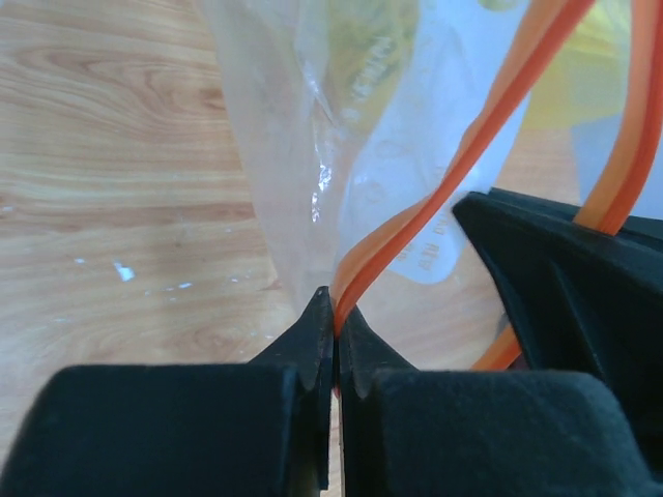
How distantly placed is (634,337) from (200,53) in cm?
34.5

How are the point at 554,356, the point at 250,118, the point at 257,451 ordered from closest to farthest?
the point at 257,451 < the point at 554,356 < the point at 250,118

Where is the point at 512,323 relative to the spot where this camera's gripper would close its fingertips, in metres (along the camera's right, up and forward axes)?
(0.059, -0.005, -0.015)

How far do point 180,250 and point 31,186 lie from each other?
0.329 ft

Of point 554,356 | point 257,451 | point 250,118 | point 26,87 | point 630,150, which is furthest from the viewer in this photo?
point 250,118

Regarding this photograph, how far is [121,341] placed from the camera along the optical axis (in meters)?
0.277

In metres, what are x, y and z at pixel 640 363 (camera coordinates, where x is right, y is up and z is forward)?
(0.079, -0.029, 0.104)

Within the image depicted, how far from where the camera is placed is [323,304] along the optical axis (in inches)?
5.05

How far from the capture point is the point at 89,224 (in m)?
0.274

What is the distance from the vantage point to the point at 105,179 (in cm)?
28.1

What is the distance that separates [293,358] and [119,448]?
0.186 feet

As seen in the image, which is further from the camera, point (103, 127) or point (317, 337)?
point (103, 127)

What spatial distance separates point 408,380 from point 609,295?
0.312 feet

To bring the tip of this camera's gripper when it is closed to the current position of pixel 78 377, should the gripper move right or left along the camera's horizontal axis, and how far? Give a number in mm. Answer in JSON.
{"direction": "left", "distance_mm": 22}

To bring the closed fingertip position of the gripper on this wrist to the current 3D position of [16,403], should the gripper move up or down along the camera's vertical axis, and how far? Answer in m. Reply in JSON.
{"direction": "down", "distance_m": 0.074}

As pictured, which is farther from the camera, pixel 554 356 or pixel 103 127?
pixel 103 127

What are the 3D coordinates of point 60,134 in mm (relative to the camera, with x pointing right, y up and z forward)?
(-187, 80, 270)

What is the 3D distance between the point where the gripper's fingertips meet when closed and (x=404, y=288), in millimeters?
271

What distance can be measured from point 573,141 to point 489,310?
1.089 ft

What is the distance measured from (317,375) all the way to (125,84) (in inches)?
11.94

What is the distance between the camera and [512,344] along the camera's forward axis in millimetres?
142

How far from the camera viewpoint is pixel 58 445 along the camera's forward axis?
0.031 metres

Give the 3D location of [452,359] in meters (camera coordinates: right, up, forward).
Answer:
(0.123, -0.116, 0.435)

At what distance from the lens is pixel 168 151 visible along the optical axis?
12.02 inches

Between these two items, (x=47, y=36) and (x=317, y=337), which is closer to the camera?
(x=317, y=337)

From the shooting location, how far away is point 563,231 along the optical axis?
11.3cm

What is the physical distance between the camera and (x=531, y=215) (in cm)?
12.1
